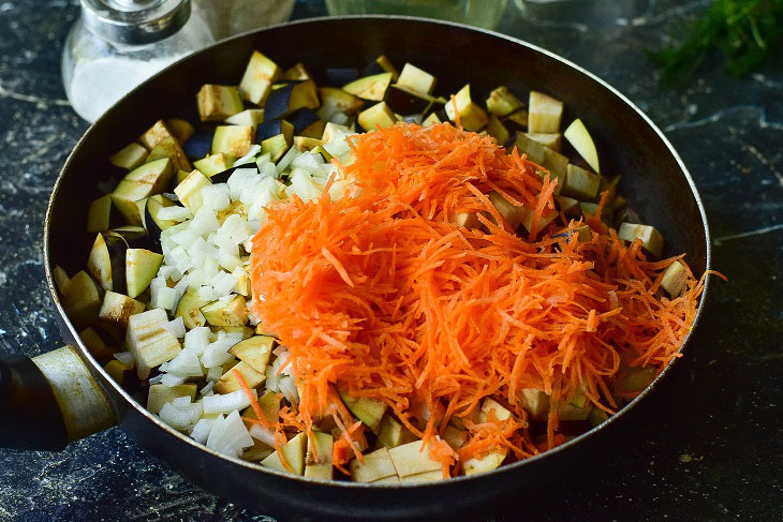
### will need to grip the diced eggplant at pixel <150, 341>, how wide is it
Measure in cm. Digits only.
2.1

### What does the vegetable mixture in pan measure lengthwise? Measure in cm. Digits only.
26.0

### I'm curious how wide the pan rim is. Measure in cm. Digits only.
24.4

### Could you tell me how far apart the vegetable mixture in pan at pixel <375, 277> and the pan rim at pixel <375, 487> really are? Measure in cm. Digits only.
9.2

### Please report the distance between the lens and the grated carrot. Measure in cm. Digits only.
47.4

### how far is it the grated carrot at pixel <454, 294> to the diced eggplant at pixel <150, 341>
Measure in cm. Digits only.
12.7

